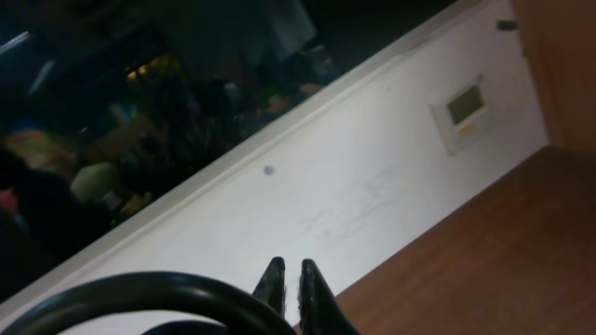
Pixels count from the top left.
Q1. Which is closer: the surface at 335,288, the surface at 190,190?
A1. the surface at 190,190

Q2. Compute the depth of the surface at 76,281 in camera coordinates. (Unit: m)
A2. ~0.528 m

Q3. Which sits closer to the camera, the surface at 512,308 or the surface at 440,88, in this frame?
A3. the surface at 512,308

Q4. How far away from the viewer does the surface at 206,217 sit, in m?
A4. ~0.555 m

Q5. Tell me the distance from the camera to the surface at 471,50. (Unit: m)
A5. ~0.605 m

